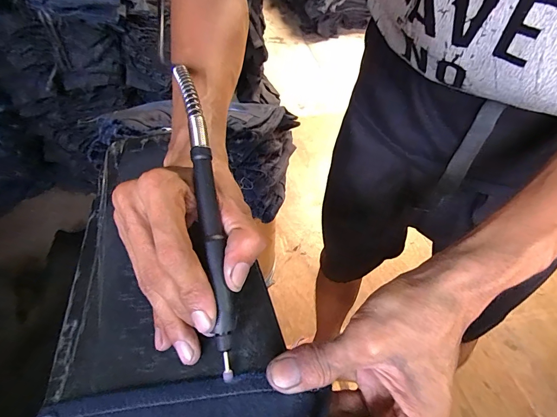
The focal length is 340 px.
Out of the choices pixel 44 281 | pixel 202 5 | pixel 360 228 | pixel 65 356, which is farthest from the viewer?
pixel 44 281

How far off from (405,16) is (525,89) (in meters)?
0.101

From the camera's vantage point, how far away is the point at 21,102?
1237 millimetres

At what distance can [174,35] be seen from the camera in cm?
34.5

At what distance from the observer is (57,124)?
130.5cm

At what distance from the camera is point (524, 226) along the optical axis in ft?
0.704

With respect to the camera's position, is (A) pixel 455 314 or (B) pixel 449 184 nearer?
(A) pixel 455 314

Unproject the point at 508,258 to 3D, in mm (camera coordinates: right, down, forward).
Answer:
(136, 29, 207)

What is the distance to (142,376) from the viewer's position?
21.2 cm

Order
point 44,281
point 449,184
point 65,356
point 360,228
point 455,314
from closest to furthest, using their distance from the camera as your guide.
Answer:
1. point 455,314
2. point 65,356
3. point 449,184
4. point 360,228
5. point 44,281

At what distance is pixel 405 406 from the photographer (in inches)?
7.41

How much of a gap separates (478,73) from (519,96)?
3.4cm

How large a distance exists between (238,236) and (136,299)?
100 mm

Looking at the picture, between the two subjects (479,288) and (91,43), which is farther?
(91,43)

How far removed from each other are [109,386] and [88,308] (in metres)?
0.061

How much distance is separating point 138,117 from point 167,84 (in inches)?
23.19

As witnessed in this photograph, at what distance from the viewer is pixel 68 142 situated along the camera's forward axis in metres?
1.372

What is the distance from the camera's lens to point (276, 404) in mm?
198

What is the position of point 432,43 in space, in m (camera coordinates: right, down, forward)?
(0.115, -0.125, 0.261)

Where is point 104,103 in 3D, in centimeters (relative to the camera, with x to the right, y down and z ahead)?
(-69.7, -42.1, 134.4)

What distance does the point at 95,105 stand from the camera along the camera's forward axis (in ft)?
4.360

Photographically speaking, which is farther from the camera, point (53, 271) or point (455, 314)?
point (53, 271)

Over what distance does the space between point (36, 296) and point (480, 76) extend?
1.310 metres
